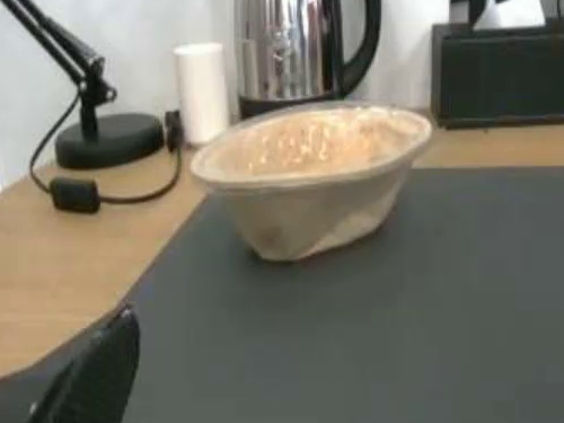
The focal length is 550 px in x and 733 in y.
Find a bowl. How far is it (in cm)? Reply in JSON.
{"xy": [311, 177], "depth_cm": 37.0}
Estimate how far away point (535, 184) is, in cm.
53.7
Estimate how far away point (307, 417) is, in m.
0.274
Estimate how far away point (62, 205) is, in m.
0.567
